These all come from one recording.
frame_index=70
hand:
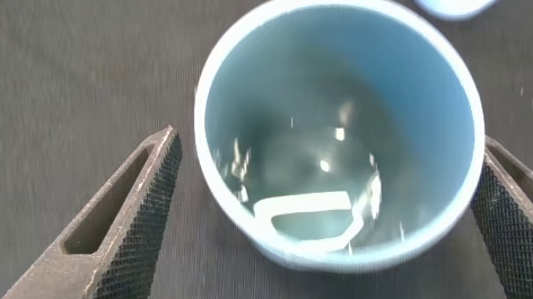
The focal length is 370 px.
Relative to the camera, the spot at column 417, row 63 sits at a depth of 10 cm.
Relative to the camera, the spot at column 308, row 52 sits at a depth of 12 cm.
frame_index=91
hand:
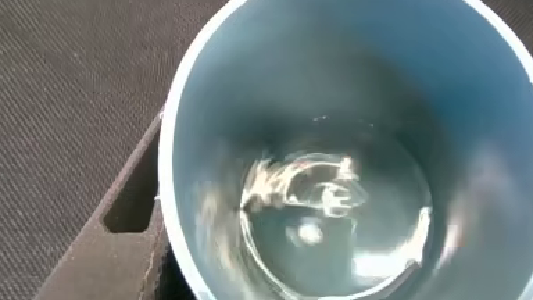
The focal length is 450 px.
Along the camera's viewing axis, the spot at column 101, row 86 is 19 cm out.
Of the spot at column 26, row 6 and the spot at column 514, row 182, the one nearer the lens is the spot at column 514, row 182.
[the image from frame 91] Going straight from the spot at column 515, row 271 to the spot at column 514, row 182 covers 2 cm.
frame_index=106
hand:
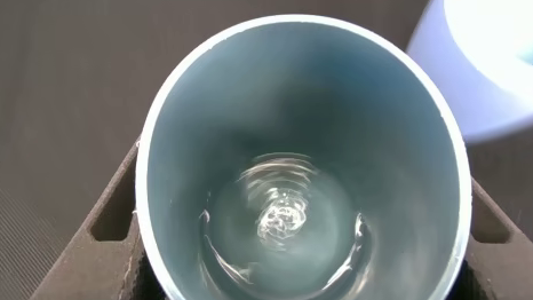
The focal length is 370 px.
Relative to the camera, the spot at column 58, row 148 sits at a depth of 24 cm.
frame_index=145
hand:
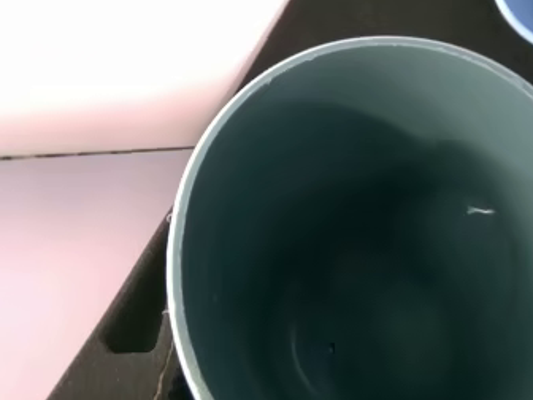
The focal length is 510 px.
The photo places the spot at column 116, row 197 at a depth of 49 cm.
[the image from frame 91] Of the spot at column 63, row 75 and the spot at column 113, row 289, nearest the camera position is the spot at column 113, row 289.
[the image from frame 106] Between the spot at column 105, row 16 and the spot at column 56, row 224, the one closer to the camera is the spot at column 56, row 224.
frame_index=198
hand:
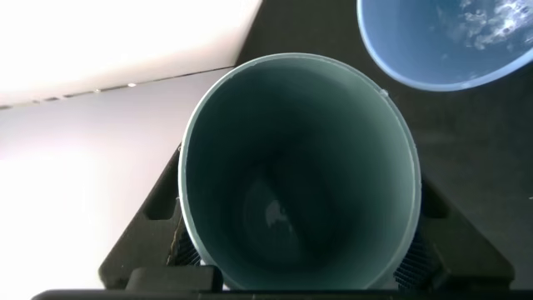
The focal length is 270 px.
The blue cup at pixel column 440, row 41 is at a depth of 15 cm.
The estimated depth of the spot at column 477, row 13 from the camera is 16 cm.
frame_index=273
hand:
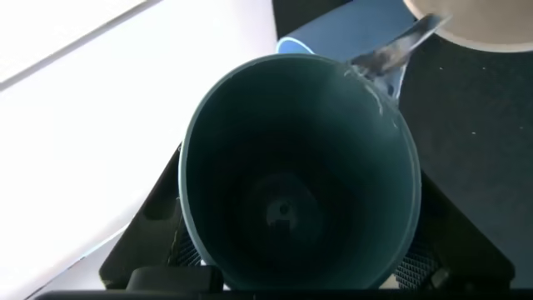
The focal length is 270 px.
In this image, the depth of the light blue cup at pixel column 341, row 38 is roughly 20 cm.
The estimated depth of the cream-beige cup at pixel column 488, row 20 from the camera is 10 cm.
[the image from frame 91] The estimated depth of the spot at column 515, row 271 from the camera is 8 cm.
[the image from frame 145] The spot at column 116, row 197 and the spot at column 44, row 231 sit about 7 cm from each other.
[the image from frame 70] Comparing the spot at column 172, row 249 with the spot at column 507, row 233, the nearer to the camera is the spot at column 507, row 233.
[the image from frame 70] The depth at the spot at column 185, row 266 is 17 cm.
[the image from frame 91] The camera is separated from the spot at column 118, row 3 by 21 cm.
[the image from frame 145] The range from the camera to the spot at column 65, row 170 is 49 cm.
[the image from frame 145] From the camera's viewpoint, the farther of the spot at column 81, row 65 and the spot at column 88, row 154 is the spot at column 88, row 154.
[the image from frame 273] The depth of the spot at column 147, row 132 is 52 cm.
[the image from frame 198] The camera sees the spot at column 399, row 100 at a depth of 23 cm.
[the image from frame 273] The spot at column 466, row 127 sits 24 cm from the camera.
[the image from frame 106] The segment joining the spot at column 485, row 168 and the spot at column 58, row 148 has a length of 27 cm.
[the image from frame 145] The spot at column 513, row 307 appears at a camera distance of 11 cm.
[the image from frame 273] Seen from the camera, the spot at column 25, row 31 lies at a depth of 37 cm.
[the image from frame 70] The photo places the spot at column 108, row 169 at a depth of 19 cm.
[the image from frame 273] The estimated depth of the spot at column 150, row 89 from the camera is 47 cm.
